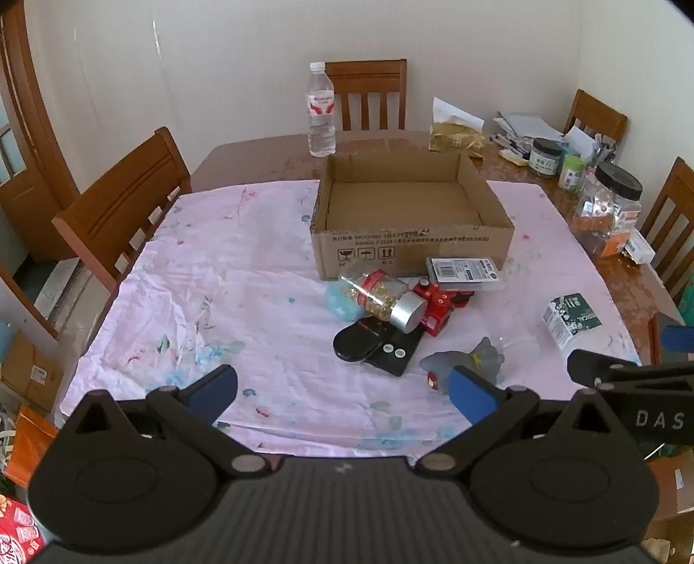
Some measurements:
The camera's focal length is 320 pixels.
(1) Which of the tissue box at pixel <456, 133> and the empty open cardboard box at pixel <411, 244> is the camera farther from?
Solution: the tissue box
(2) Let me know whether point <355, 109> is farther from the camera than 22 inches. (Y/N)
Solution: Y
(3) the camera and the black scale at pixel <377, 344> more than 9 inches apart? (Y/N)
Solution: Y
